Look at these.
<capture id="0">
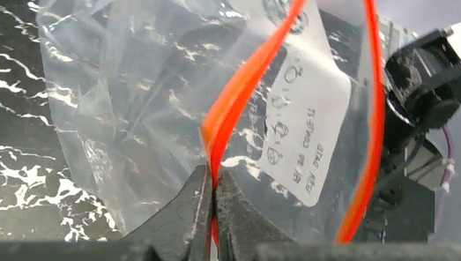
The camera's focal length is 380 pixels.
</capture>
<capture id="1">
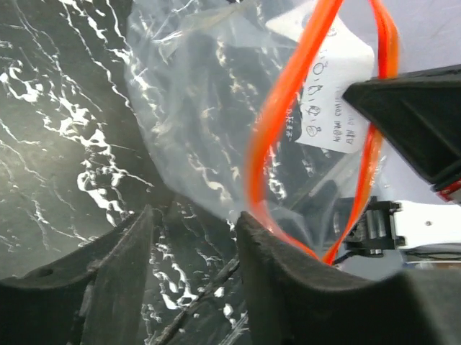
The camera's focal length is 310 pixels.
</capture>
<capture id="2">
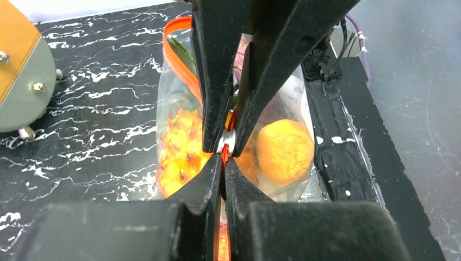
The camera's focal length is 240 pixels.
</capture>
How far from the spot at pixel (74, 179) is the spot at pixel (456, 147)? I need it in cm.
64.0 centimeters
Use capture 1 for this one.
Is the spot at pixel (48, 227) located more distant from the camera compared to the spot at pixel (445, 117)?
yes
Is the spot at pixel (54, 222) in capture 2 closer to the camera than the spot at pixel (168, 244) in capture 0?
yes
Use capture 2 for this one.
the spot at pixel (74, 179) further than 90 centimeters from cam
no
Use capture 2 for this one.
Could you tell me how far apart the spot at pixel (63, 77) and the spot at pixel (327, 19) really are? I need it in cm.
62.3 centimeters
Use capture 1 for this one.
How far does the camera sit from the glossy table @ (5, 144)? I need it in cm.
29.0 centimeters
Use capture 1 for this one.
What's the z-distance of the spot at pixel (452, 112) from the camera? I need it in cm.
18.7 centimeters
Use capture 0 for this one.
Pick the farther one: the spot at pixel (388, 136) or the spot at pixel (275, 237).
the spot at pixel (388, 136)
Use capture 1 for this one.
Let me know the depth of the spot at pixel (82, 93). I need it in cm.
34.6 centimeters
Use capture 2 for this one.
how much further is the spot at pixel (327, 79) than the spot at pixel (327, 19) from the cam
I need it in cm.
36.5 centimeters
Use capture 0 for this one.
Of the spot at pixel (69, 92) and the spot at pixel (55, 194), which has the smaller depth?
the spot at pixel (55, 194)
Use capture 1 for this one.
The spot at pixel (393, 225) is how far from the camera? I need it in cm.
44.1 centimeters
